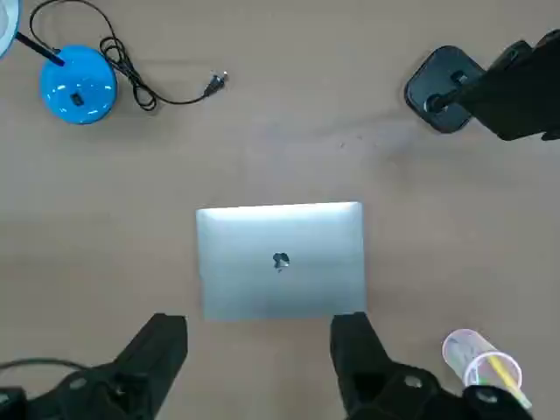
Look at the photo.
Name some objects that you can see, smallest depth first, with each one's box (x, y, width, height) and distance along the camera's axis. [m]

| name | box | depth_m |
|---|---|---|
| black stand | [15, 32, 50, 34] | 0.533 |
| yellow pen | [487, 355, 45, 55] | 0.547 |
| clear plastic cup | [442, 329, 80, 63] | 0.555 |
| blue desk lamp | [0, 0, 116, 124] | 0.606 |
| silver laptop | [196, 202, 171, 118] | 0.623 |

